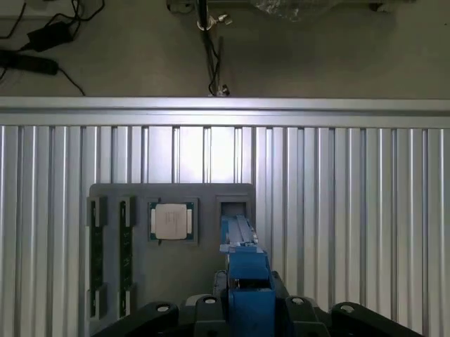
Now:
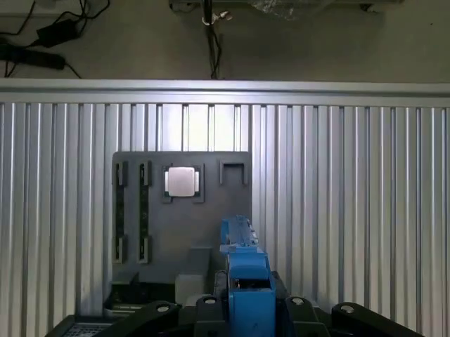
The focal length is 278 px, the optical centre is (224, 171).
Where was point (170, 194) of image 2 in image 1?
[157, 237]
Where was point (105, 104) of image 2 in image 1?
[81, 126]
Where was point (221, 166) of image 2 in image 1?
[218, 205]
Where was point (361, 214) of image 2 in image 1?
[386, 257]
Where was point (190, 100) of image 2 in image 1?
[181, 122]
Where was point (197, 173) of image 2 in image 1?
[189, 211]
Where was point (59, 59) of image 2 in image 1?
[51, 64]
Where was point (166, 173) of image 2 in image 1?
[152, 210]
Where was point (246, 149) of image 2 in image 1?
[249, 181]
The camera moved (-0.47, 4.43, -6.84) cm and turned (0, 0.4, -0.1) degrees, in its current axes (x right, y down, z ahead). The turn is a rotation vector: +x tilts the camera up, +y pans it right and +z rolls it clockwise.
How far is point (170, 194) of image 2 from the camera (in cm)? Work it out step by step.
Match in image 1: (157, 237)
Lens distortion: small
With the camera's turn undone = (157, 237) rotated by (0, -0.4, 0.1) degrees = (155, 237)
Parallax in y = 237 - 194 = 43 px
Pixels from centre = 237 - 171 = 66 px
Depth = (focal length * move down - pixels from centre * move ahead) / parallax = (278 * 4.43 - 66 * (-6.84)) / 43 = (1231.54 - (-451.44)) / 43 = 1682.98 / 43 = 39.1 cm
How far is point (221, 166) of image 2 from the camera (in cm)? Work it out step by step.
Match in image 1: (218, 205)
Lens distortion: small
With the camera's turn undone = (218, 205) rotated by (0, -0.4, 0.1) degrees = (216, 205)
Parallax in y = 205 - 166 = 39 px
Pixels from centre = 205 - 171 = 34 px
Depth = (focal length * move down - pixels from centre * move ahead) / parallax = (278 * 4.43 - 34 * (-6.84)) / 39 = (1231.54 - (-232.56)) / 39 = 1464.1 / 39 = 37.5 cm
